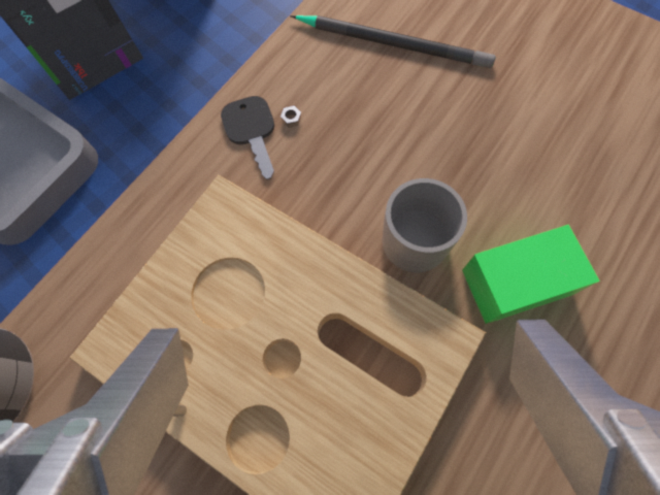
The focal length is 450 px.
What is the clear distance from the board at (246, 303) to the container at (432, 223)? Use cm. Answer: 0.9 cm
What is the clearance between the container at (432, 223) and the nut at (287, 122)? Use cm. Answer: 7.5 cm
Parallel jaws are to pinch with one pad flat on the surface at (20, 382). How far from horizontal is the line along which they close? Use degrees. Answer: 0°
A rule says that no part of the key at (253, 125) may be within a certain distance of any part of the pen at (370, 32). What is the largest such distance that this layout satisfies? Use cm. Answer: 5.8 cm
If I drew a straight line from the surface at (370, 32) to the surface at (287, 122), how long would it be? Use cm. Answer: 7.6 cm
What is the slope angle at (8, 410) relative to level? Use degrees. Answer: 90°
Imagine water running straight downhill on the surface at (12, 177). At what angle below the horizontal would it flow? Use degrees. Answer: 0°
